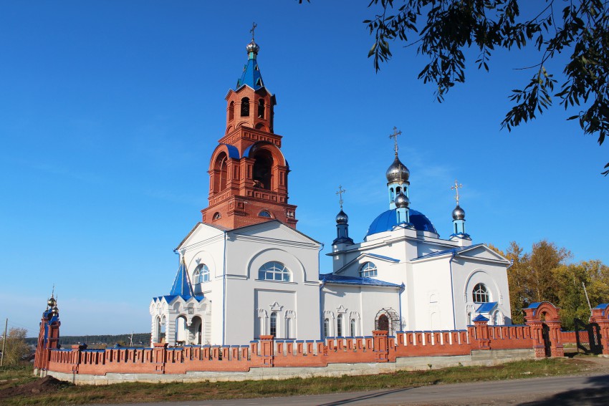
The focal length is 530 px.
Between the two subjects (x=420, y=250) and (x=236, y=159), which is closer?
(x=236, y=159)

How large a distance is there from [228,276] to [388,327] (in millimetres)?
9146

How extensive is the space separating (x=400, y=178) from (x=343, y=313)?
9700 millimetres

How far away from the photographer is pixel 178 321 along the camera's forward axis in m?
22.8

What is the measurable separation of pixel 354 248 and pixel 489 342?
455 inches

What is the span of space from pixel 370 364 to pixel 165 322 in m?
8.14

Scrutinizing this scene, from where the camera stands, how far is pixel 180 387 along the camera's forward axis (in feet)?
48.6

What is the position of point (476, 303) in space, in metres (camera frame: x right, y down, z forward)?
(8.41, 4.91, 25.73)

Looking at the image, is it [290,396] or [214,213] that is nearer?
[290,396]

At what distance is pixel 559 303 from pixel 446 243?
15116 millimetres

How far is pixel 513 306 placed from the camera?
130 feet

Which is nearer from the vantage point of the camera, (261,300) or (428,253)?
(261,300)

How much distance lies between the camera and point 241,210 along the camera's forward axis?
74.4 feet

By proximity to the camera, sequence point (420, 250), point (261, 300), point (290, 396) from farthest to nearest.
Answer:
point (420, 250) → point (261, 300) → point (290, 396)

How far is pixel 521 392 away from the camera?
11766 mm

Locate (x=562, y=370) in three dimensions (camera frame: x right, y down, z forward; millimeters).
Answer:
(8054, 5242, 16422)

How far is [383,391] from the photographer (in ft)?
43.0

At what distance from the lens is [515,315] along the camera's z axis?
3950 cm

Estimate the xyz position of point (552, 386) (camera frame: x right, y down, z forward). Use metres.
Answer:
(5.97, 4.41, 12.63)

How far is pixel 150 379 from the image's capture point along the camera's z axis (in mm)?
16328

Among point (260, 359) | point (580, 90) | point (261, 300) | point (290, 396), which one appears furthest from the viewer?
point (261, 300)

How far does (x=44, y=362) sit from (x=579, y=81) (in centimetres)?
2078

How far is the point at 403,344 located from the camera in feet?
58.8
